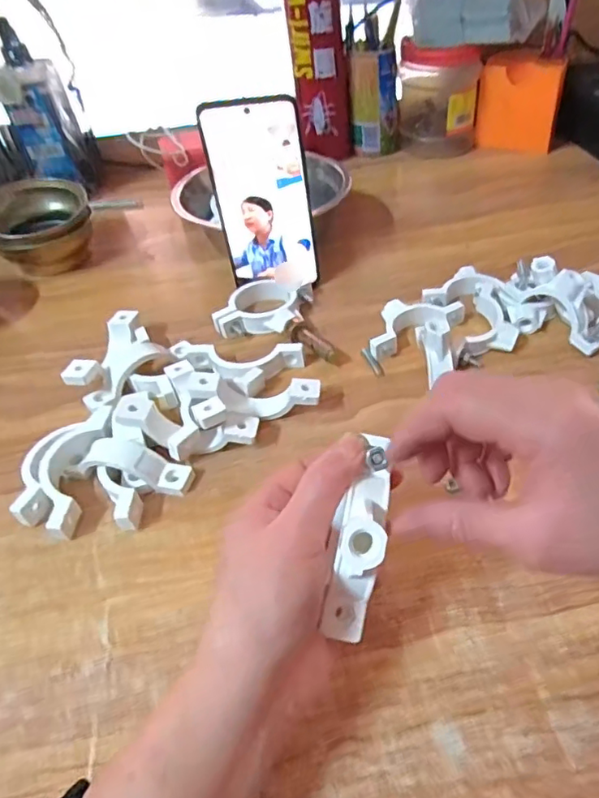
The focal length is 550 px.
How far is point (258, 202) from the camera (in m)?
0.456
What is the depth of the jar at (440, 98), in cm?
71.7
